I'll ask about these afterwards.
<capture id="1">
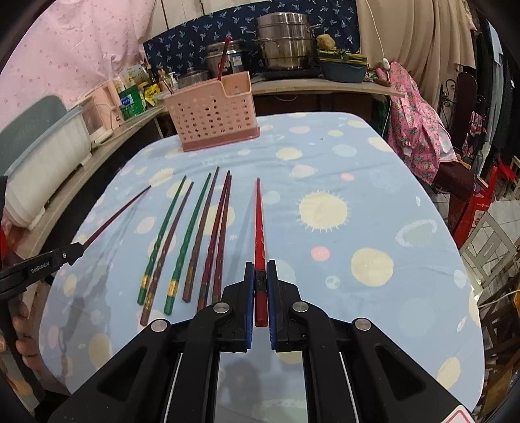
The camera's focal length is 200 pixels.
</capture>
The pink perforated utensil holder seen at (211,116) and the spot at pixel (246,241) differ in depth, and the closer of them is the spot at pixel (246,241).
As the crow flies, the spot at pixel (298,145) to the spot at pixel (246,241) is 23.2 centimetres.
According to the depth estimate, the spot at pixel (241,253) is 22.1 centimetres from the camera.
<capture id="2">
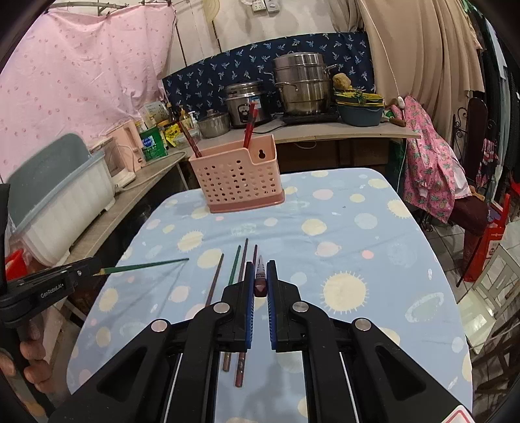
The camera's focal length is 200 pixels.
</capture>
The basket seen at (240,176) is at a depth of 42.0 centimetres.
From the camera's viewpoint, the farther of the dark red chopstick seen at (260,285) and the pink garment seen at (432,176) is the pink garment.
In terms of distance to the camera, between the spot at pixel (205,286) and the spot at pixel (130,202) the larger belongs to the spot at pixel (130,202).
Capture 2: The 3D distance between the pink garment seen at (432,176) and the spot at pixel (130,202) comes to 123.1 centimetres.
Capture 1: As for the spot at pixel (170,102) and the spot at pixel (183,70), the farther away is the spot at pixel (183,70).
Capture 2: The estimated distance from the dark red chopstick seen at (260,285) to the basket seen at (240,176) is 33.6 centimetres.
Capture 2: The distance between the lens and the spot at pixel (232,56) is 97.7 centimetres.
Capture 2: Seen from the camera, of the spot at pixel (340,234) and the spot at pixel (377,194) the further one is the spot at pixel (377,194).
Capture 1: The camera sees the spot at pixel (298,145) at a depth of 36.5 centimetres.
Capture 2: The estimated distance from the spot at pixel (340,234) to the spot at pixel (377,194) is 16.4 centimetres.
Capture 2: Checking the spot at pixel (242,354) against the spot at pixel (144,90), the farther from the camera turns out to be the spot at pixel (144,90).
